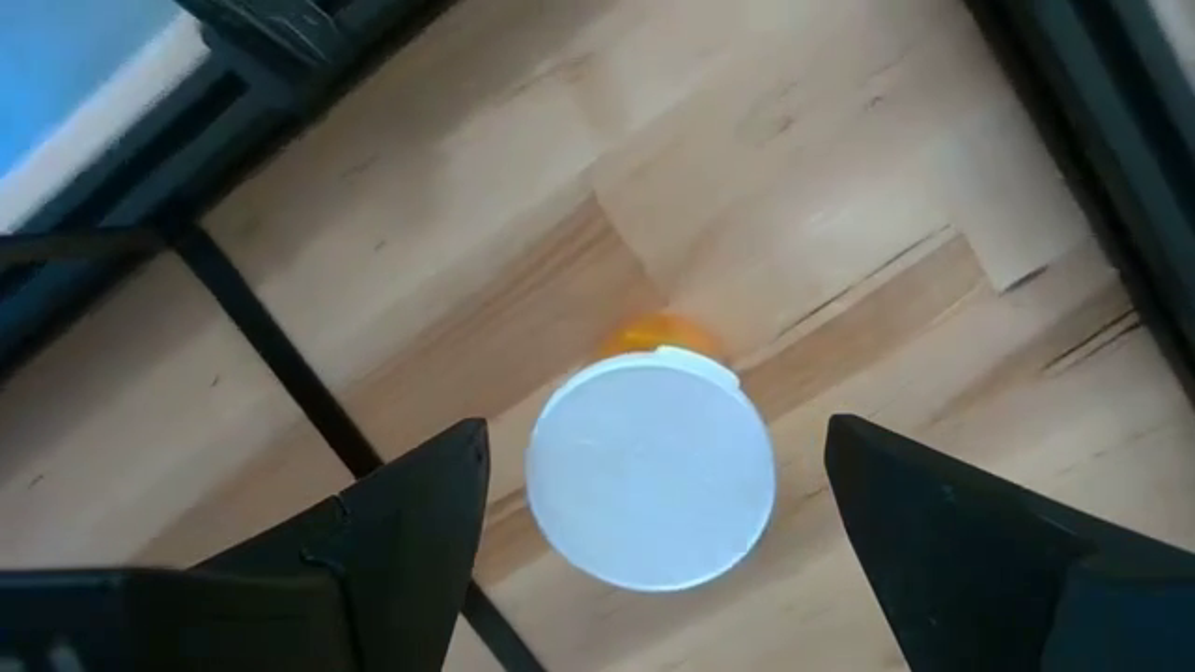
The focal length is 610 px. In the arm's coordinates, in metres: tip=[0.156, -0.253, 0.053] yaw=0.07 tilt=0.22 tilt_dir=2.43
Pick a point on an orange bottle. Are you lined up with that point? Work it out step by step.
Orange bottle: at (652, 469)
Spot straight below the gripper: (664, 440)
Offset right in the image ≈ -0.002 m
Offset up in the image ≈ -0.005 m
Image right, in the arm's axes = (cos(yaw), sin(yaw)) = (cos(0.07), sin(0.07)) = (0.998, 0.070)
Image up, in the arm's axes = (-sin(yaw), cos(yaw)) = (-0.070, 0.998)
Move = offset right × image right + offset up × image up = -0.002 × (0.998, 0.070) + (-0.005) × (-0.070, 0.998) = (-0.002, -0.005) m
Target = tip + move = (0.156, -0.253) + (-0.002, -0.005) = (0.154, -0.258) m
Length of the move = √((-0.002)² + (-0.005)²) = 0.005 m
Lined up (within 0.02 m)? 0.005 < 0.02, so yes
